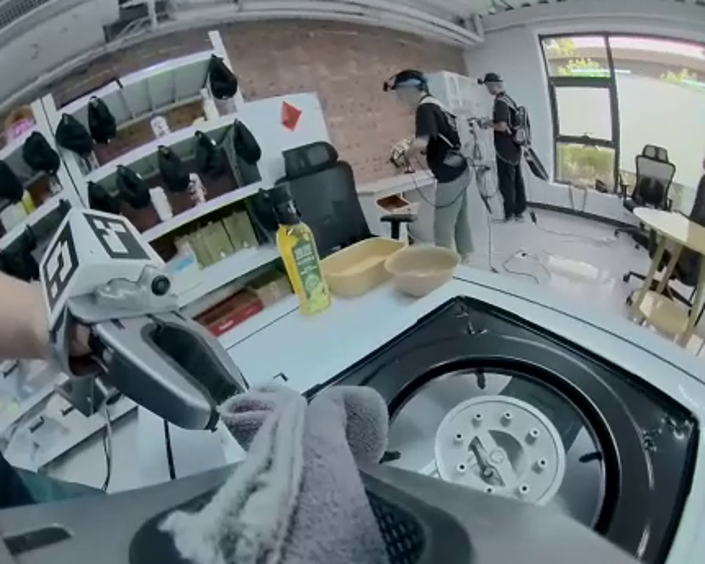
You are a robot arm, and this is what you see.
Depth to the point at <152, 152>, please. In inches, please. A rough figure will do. Its depth is about 43 inches.
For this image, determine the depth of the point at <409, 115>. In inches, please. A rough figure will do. About 119 inches.
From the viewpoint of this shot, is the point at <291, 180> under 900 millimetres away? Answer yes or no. No
